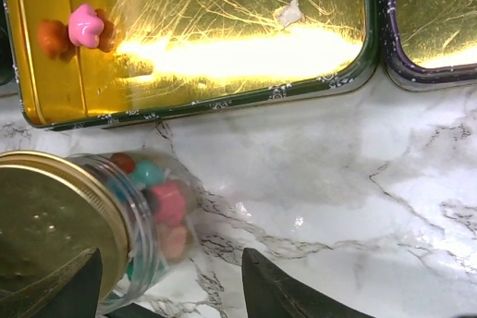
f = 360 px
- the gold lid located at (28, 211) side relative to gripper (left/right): left
